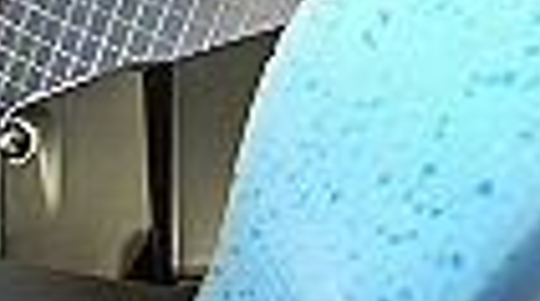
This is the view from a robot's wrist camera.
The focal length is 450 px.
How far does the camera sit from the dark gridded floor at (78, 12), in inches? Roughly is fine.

36in

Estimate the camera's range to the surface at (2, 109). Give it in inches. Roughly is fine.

39in

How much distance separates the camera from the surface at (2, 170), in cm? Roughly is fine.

57cm

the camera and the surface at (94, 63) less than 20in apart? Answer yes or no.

no

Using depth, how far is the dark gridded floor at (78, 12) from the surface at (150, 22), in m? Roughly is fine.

0.17m

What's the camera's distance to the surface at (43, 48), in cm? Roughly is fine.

94cm

